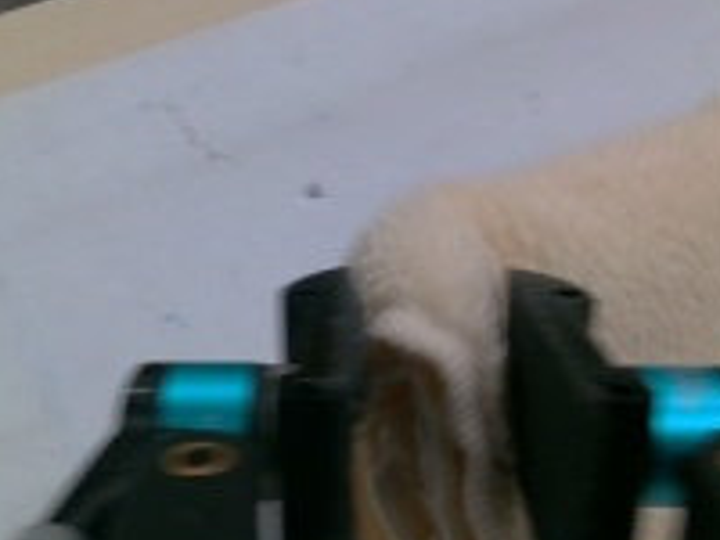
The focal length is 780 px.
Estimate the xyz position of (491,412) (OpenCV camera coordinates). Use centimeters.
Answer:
(1.8, 1.9, 10.6)

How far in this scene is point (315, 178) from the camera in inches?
9.47

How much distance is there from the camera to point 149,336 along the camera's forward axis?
205 mm

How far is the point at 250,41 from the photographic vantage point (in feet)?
0.930

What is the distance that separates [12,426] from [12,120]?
115 mm

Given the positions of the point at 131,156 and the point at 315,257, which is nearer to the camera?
the point at 315,257

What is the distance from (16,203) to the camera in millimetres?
235

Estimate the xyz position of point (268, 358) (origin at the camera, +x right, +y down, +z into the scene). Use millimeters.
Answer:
(-24, 23, 200)

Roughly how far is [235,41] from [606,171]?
15.5 centimetres

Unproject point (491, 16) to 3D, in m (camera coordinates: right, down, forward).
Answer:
(0.048, -0.094, 0.293)

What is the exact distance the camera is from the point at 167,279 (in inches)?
8.52

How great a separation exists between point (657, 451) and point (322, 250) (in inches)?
5.95

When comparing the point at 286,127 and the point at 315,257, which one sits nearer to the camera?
the point at 315,257

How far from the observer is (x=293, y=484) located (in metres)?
0.081

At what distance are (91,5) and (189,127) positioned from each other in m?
0.090

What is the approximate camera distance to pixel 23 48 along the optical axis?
0.944 ft

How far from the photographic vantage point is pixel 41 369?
7.81 inches

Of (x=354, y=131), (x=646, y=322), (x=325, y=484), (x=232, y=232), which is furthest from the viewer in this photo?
(x=354, y=131)

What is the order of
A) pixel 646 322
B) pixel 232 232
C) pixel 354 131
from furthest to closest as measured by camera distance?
pixel 354 131, pixel 232 232, pixel 646 322

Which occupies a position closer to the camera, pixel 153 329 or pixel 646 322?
pixel 646 322

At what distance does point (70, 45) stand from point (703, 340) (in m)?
0.237

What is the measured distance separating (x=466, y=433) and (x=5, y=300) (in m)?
0.156

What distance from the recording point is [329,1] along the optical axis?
29.8cm
